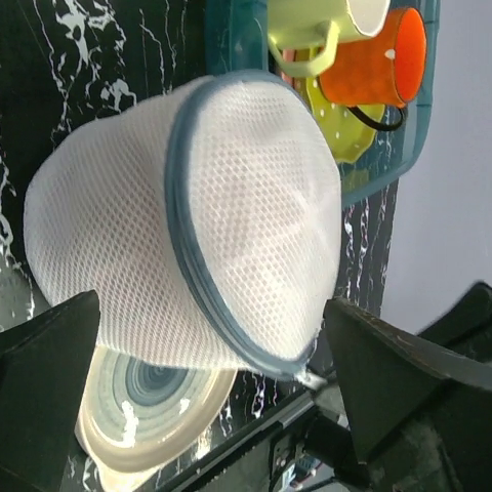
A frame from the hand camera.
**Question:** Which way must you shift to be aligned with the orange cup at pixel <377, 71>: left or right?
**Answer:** Right for the orange cup at pixel <377, 71>.

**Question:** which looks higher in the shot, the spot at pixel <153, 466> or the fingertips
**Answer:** The fingertips are higher in the shot.

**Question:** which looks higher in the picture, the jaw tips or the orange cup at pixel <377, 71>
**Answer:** In the picture, the orange cup at pixel <377, 71> appears higher than the jaw tips.

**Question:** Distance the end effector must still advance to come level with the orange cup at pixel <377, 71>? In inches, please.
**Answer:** Roughly 11.8 inches.

